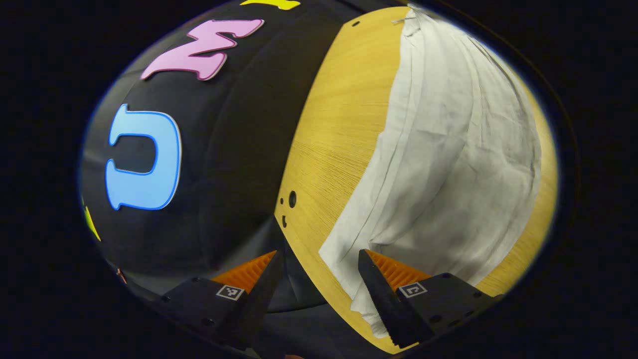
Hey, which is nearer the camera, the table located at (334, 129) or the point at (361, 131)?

The point at (361, 131)

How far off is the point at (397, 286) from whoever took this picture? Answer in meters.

About 0.071 m

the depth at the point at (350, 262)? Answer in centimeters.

About 22.2 cm

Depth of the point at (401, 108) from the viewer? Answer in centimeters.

About 19.4 cm

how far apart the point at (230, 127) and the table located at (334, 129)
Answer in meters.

About 0.279 m

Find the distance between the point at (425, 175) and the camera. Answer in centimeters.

About 14.8 cm

